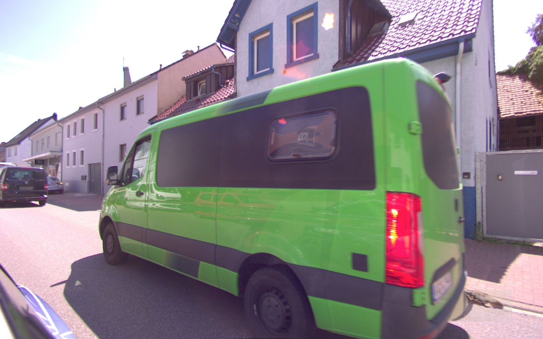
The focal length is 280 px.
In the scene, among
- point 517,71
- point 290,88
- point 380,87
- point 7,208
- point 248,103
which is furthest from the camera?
point 7,208

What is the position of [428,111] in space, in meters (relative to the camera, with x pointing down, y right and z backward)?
(-0.32, 0.94, -1.64)

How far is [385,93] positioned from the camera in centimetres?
189

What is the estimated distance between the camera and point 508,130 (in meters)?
1.43

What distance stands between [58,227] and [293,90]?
883cm

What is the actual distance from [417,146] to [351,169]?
0.43 meters

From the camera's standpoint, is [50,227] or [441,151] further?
[50,227]

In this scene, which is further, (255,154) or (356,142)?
(255,154)

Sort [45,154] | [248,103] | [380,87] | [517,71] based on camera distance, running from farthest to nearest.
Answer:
[45,154], [248,103], [380,87], [517,71]

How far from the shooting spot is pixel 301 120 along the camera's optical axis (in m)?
2.32

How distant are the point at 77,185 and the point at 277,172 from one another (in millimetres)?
28092

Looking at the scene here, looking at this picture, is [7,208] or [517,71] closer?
[517,71]

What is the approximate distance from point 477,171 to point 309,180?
1004 mm

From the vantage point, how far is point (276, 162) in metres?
2.39

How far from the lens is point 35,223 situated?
9053 mm

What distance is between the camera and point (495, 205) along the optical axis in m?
1.42

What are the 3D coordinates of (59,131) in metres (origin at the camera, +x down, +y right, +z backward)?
(-3.73, -21.52, -29.28)

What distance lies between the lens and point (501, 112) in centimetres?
147

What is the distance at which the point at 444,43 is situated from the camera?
1.70 meters

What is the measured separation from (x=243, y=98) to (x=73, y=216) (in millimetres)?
10965

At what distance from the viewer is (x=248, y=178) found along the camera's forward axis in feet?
9.17

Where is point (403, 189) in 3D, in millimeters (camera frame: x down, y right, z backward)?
(124, 833, -1725)

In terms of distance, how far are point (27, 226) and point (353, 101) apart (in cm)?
1042
